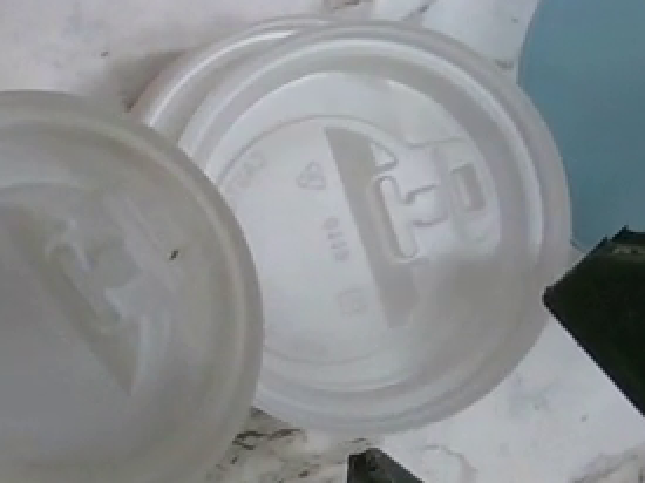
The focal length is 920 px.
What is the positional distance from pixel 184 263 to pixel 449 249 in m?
0.070

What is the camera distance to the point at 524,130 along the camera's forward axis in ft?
0.737

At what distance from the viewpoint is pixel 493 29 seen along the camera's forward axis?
1.004ft

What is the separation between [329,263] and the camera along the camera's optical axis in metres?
0.222

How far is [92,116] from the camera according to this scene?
0.594 ft

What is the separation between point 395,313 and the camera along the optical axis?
0.227 m

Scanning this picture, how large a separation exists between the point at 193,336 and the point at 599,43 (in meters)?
0.165

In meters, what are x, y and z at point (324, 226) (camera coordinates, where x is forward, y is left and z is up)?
(0.222, 0.000, 0.003)

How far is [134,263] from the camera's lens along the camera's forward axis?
0.192 meters

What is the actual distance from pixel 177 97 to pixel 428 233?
6.9 cm

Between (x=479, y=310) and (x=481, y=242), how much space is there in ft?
0.055

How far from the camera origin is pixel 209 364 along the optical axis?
0.640ft

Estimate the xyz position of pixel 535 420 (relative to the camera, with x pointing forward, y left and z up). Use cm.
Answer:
(31.7, -7.1, -6.1)

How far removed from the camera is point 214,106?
206mm

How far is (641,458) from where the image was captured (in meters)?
0.349

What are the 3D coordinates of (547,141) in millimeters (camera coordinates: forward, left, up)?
(225, -51, 22)
